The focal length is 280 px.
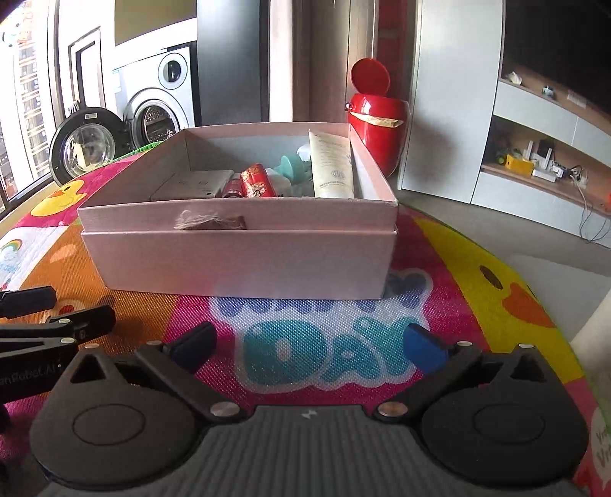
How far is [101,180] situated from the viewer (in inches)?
13.75

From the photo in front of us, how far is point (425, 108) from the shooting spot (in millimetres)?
1231

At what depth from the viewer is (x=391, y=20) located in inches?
45.78

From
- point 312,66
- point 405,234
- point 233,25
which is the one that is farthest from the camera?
point 312,66

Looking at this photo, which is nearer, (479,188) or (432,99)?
(432,99)

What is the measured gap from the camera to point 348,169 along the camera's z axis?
0.238 m

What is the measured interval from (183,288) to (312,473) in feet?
0.506

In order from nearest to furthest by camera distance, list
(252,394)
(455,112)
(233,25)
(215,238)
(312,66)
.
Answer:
1. (252,394)
2. (215,238)
3. (233,25)
4. (312,66)
5. (455,112)

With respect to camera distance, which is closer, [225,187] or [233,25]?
[225,187]

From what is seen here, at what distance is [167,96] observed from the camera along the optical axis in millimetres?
1076

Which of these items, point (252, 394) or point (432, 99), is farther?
point (432, 99)

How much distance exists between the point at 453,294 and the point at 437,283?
0.049 ft

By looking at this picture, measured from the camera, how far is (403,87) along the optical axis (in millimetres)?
1303

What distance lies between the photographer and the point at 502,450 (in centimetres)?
3.6

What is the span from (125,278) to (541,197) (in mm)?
1883

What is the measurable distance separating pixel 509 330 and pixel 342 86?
1.264 meters

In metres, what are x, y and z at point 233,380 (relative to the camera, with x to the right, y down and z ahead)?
(-0.038, 0.062, 0.130)

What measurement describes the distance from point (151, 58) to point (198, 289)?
143.1cm

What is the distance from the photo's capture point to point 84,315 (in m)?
0.121

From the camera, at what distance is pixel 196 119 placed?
1133 millimetres

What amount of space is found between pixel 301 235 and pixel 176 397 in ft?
0.327

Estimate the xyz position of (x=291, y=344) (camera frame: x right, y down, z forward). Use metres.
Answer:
(-0.010, 0.047, 0.149)

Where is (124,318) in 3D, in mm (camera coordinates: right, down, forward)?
(-121, 40, 155)
